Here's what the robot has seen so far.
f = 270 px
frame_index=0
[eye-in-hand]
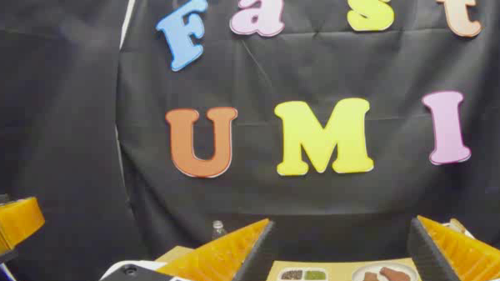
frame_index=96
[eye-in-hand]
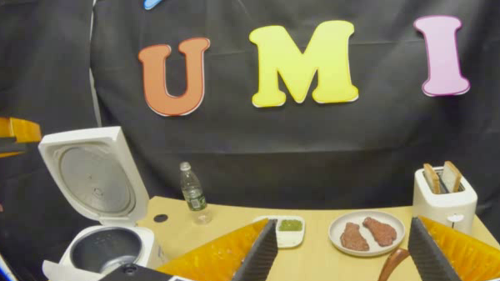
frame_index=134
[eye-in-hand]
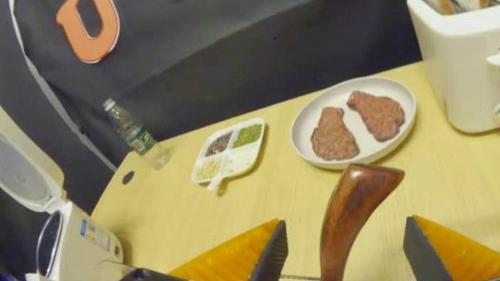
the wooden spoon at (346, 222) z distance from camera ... 116 millimeters.
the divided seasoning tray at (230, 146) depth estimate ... 531 millimeters.
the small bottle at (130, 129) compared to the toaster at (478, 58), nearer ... The toaster.
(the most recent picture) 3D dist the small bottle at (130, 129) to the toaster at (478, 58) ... 675 millimeters.
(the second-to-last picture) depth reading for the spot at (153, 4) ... 947 millimeters.
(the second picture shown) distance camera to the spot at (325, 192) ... 890 millimeters.
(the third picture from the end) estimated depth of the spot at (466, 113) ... 780 millimeters.
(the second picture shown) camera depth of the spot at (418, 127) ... 743 millimeters.
